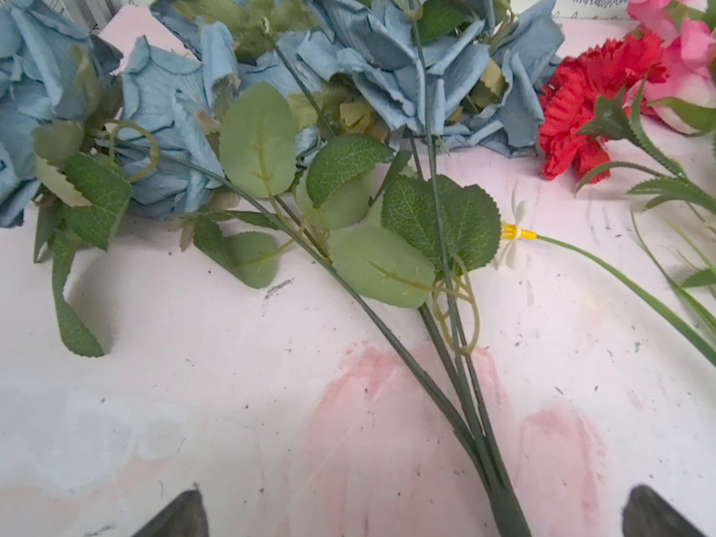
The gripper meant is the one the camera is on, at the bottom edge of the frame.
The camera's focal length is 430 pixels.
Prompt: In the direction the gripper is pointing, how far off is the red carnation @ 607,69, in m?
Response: 0.156 meters.

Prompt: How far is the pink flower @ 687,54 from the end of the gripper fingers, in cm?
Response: It's 26.0 centimeters.

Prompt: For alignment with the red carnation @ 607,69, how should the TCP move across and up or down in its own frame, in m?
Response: Aligning the claw with the red carnation @ 607,69 in the tool frame takes 0.090 meters to the right and 0.077 meters up.

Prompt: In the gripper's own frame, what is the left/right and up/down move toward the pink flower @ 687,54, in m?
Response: To center the pink flower @ 687,54 on the tool axis, the gripper moves 0.149 meters to the right and 0.082 meters up.

